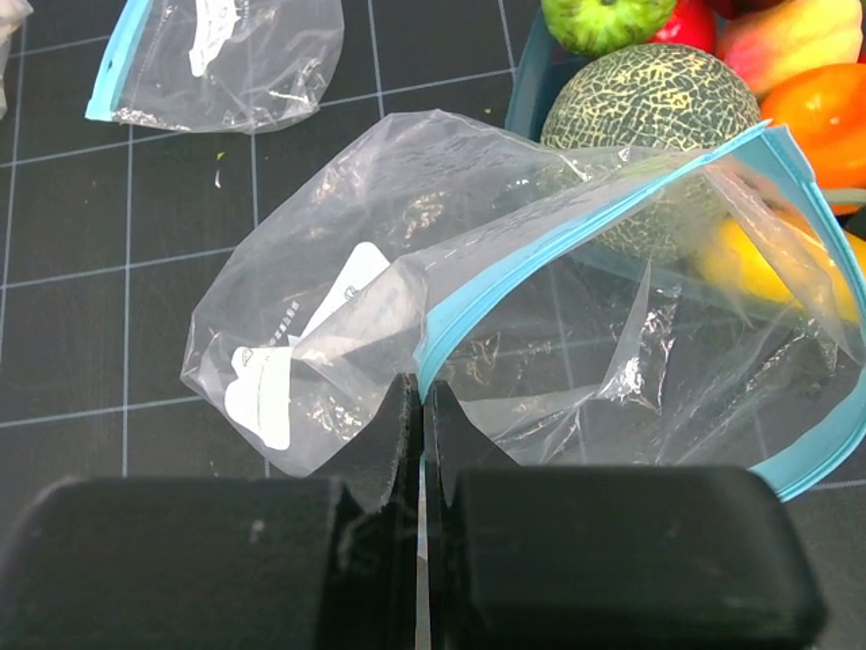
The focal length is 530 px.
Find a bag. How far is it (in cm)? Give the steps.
Pixel: (245, 67)
Edges: (100, 66), (336, 66)
Apparent size = 336 - 100 = 236 px
Physical size: about 17.2 cm
Depth = focal length * physical size / apparent size = 530 * 17.2 / 236 = 38.6 cm
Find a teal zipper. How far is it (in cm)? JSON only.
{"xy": [125, 39], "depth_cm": 40.4}
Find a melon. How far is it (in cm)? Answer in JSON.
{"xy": [663, 95], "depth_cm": 25.3}
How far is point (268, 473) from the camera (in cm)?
35.5
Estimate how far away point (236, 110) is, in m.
0.400
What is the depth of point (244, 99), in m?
0.401
